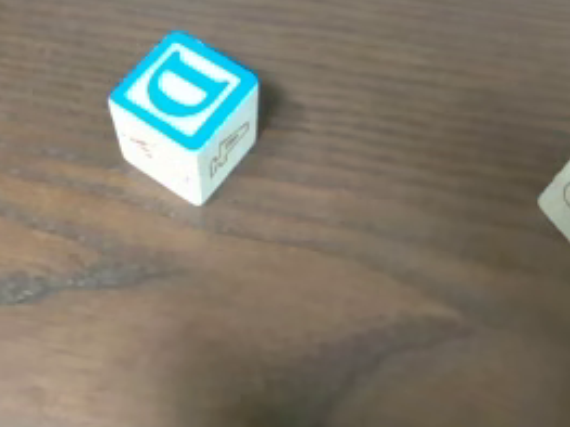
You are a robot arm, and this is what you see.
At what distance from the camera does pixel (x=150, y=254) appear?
Roughly 19.1 cm from the viewpoint.
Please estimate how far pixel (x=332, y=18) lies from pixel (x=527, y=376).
It's about 12.5 cm.
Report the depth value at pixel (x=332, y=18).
I'd estimate 23.2 cm.
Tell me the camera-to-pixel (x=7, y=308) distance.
18.2 cm or so.
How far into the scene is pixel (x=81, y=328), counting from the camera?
That's 18.1 cm.
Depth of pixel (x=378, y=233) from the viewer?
It's roughly 19.8 cm from the lens.
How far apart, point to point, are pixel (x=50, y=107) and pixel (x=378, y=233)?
It comes to 10.5 cm.
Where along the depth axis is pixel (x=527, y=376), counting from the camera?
It's 18.2 cm away.
